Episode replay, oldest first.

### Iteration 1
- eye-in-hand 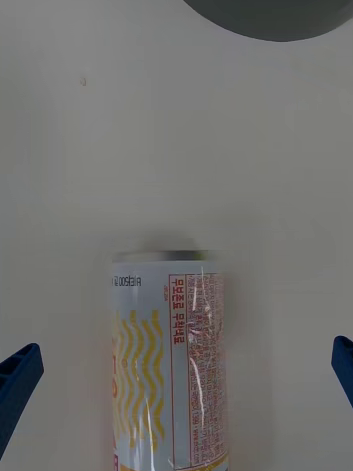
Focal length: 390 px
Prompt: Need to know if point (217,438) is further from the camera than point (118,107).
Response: no

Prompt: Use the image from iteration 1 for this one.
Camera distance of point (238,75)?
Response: 229 mm

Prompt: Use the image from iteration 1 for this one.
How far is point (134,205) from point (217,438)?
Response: 120 mm


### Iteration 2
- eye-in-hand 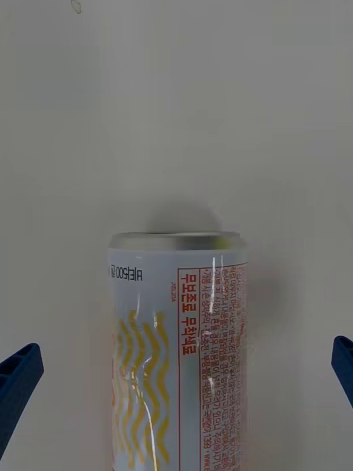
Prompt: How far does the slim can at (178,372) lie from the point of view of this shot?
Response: 125 mm

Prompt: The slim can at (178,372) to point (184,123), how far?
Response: 105 mm


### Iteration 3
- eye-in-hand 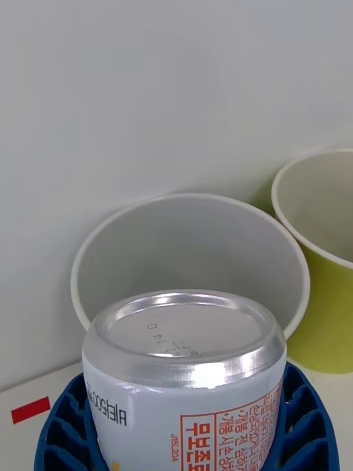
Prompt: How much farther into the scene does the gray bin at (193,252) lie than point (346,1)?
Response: 94 mm

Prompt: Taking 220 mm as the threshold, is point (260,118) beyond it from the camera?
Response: yes

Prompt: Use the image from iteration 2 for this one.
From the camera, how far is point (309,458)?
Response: 180 mm

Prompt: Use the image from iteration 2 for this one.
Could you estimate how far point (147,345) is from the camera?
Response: 127 mm


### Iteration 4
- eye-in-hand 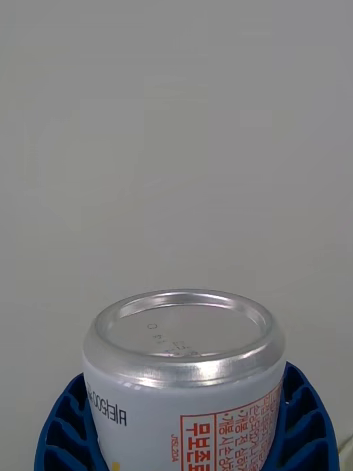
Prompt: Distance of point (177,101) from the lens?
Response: 213 mm

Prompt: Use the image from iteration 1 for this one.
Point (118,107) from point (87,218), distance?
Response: 64 mm

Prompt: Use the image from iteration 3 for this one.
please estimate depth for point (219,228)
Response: 426 mm

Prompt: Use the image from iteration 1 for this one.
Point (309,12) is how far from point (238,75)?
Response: 48 mm

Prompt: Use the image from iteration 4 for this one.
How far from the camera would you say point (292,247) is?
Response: 241 mm

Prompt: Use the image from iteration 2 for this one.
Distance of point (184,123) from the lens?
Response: 174 mm

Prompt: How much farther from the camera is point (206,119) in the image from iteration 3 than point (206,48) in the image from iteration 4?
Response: 161 mm

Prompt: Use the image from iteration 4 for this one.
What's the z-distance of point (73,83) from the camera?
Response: 202 mm

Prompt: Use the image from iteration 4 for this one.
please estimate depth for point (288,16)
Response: 223 mm

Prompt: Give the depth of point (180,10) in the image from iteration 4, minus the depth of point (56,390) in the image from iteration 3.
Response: -305 mm

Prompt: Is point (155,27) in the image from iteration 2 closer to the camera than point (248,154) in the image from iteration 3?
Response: yes

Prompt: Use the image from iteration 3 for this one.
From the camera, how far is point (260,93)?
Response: 382 mm

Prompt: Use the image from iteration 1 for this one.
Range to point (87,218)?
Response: 209 mm

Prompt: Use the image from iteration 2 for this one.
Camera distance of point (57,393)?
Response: 173 mm

